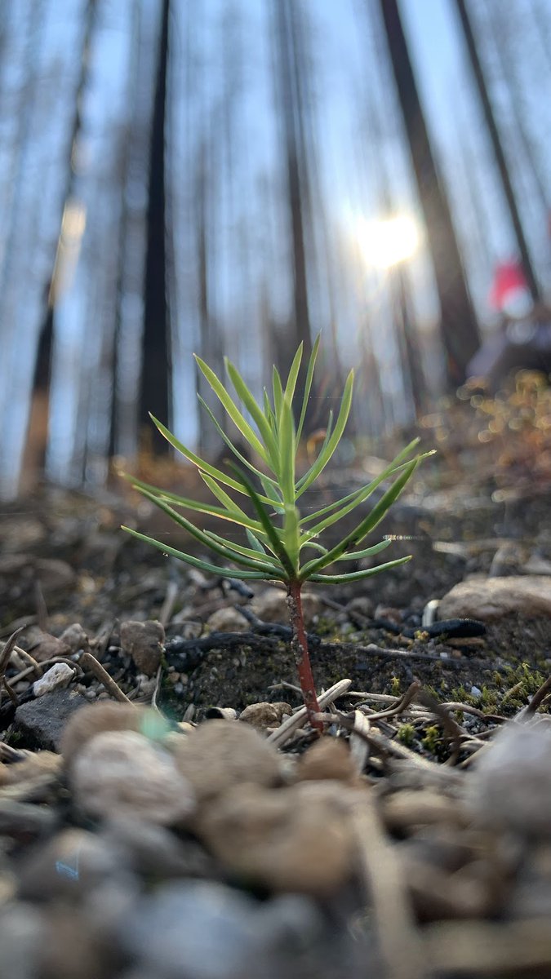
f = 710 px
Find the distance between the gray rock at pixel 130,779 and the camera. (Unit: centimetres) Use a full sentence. The gray rock at pixel 130,779 lies at roughly 8 centimetres from the camera.
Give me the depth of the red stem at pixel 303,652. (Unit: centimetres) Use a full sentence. The range from the camera to the red stem at pixel 303,652 is 11 centimetres.
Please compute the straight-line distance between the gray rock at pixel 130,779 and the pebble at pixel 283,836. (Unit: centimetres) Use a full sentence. The segment joining the gray rock at pixel 130,779 and the pebble at pixel 283,836 has a length of 2 centimetres.
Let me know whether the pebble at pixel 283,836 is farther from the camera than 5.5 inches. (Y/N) N
